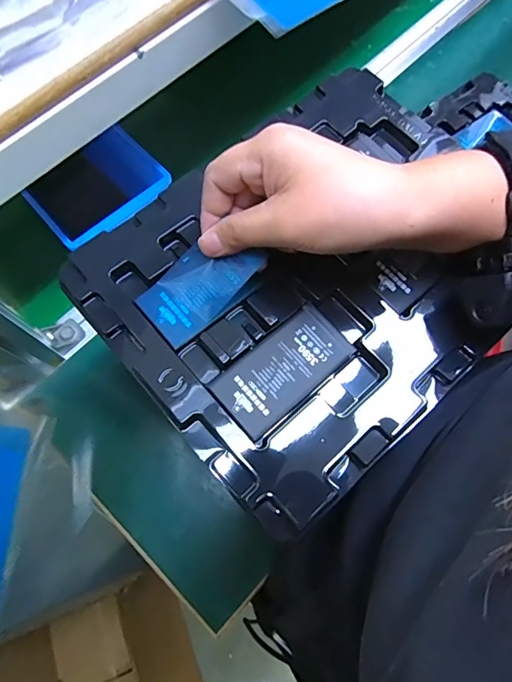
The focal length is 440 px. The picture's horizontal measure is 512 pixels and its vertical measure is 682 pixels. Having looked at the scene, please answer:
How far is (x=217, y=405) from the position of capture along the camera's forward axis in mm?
254

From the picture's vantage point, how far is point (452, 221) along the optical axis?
0.750 ft

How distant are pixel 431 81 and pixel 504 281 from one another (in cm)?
51.2

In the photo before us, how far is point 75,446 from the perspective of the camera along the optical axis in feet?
1.48

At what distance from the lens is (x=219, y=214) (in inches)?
10.23

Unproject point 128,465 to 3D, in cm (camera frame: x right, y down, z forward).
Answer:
(-13.5, 13.2, 46.2)

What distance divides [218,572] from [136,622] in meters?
0.46

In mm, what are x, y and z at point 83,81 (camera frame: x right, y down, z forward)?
(-121, -183, 307)

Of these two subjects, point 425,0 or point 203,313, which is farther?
point 425,0

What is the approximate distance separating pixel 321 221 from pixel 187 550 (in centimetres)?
35.3

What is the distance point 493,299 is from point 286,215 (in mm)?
121

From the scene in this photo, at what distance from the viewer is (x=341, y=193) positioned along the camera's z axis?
0.699 ft

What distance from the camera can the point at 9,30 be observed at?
272mm

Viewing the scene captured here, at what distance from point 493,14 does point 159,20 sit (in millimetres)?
601

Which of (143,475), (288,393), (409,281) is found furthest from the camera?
(143,475)

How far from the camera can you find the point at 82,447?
1.485 feet

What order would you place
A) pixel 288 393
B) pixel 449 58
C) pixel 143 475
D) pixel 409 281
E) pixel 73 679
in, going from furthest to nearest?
pixel 73 679 → pixel 449 58 → pixel 143 475 → pixel 409 281 → pixel 288 393

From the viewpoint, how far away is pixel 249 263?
0.881 feet

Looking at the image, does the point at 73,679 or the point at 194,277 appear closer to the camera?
the point at 194,277

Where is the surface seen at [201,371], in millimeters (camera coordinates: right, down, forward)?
(-34, 19, 271)

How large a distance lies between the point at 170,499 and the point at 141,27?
0.42 m

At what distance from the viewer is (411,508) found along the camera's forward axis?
21.5cm

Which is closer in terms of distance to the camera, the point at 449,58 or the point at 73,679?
the point at 449,58
